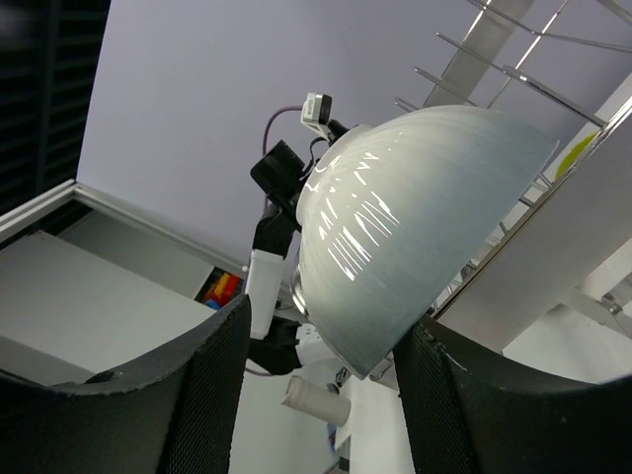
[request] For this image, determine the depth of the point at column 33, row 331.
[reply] 268.5 centimetres from the camera.
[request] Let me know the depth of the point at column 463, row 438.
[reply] Close to 7.0 centimetres.
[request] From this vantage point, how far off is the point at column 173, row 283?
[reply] Roughly 346.3 centimetres from the viewpoint.
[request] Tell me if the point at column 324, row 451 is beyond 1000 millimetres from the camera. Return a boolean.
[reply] true
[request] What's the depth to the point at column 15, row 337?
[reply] It's 260.9 centimetres away.
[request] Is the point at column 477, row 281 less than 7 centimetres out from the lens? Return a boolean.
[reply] false
